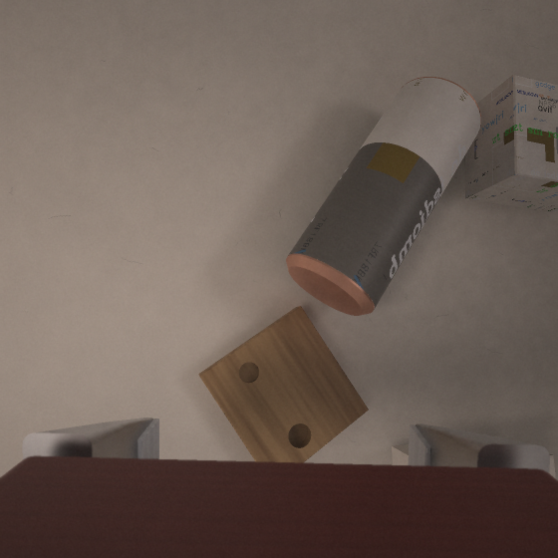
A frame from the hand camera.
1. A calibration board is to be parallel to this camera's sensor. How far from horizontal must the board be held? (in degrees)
14 degrees
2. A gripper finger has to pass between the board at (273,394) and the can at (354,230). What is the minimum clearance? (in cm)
1.0 centimeters
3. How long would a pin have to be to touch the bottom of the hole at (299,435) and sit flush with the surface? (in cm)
0.8 centimeters
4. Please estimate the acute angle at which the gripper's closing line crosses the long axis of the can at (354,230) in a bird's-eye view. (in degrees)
58 degrees
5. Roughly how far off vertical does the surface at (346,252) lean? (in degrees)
75 degrees
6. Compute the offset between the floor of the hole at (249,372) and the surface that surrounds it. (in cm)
0.3 centimeters
